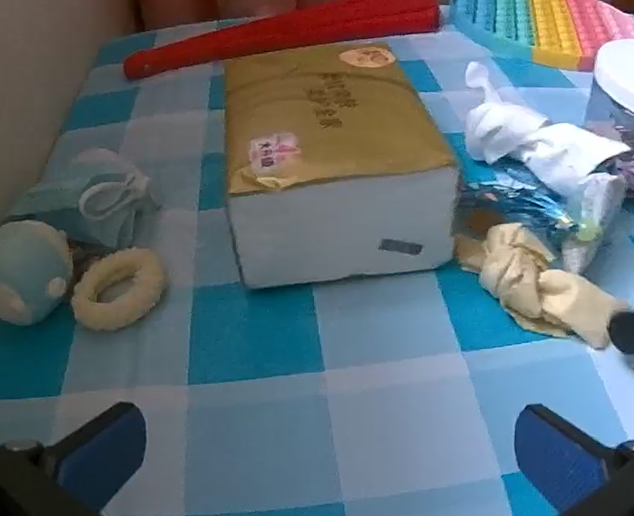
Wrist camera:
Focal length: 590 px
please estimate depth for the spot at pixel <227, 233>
Maybe 30.7cm.
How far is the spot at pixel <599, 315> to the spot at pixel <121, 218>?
Just about 23.4cm.
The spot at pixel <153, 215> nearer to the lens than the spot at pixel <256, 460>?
No.
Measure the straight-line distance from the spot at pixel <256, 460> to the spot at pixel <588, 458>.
approx 14.2cm
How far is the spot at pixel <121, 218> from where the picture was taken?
That's 28.9cm.
